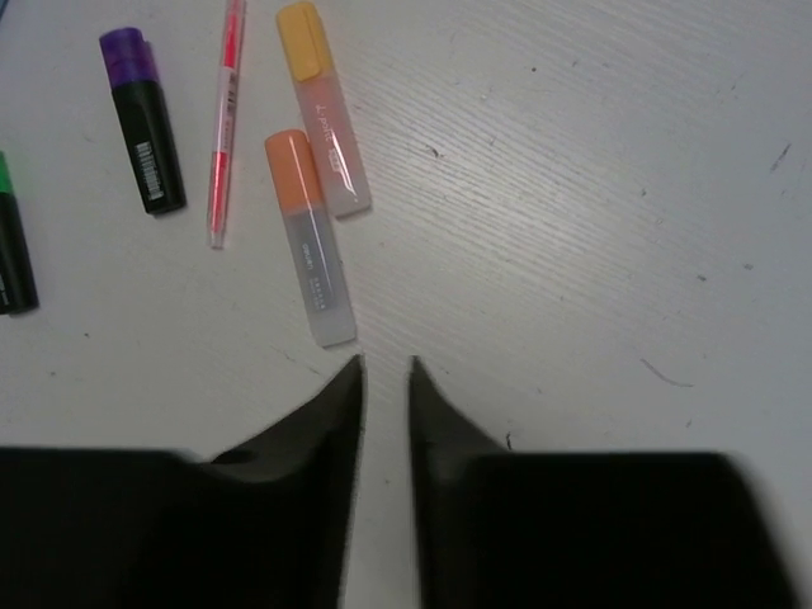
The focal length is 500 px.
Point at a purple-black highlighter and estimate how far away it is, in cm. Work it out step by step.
Location: (140, 100)
Edge pixels: (120, 30), (168, 211)
Span in pixels = sqrt((168 - 120)^2 + (211 - 30)^2) = 187 px
Physical span: about 10.6 cm
Depth = focal length * physical span / span in pixels = 500 * 10.6 / 187 = 28.3 cm
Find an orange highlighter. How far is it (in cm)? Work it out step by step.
Location: (325, 114)
Edge pixels: (303, 114), (344, 102)
Span in pixels = sqrt((344 - 303)^2 + (114 - 102)^2) = 43 px
Physical span: about 2.3 cm
Depth = focal length * physical span / span in pixels = 500 * 2.3 / 43 = 26.7 cm
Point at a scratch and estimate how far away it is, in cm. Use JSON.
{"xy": [647, 364], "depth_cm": 25.3}
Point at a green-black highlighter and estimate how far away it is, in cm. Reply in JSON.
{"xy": [18, 291], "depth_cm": 30.2}
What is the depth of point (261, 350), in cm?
28.7
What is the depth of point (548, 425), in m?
0.26
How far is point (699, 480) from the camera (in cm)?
3.3
